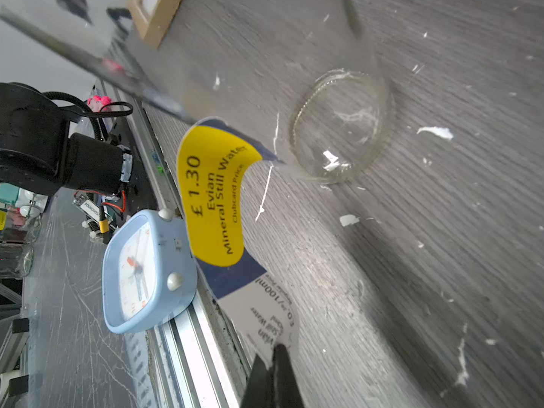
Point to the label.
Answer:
(215, 203)

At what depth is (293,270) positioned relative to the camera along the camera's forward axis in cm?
16.3

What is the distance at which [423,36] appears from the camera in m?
0.14

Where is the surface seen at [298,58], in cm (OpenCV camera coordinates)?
(1.9, -10.1, 19.1)

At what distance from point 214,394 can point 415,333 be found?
152mm

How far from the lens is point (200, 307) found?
21.4 centimetres

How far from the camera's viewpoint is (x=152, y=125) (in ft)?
1.08

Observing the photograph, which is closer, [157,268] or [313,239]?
[313,239]

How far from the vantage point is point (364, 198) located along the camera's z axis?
14.2 centimetres

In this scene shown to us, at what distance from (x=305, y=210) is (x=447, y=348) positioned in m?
0.10

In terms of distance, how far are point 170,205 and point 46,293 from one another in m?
0.44

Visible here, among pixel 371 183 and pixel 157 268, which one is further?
pixel 157 268

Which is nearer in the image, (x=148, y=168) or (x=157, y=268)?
(x=157, y=268)

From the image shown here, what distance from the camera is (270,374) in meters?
0.08

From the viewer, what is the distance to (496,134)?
110mm

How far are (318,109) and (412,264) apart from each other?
4.20 inches

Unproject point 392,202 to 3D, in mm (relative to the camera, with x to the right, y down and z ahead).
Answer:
(63, -1, 132)

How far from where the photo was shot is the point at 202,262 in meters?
0.09
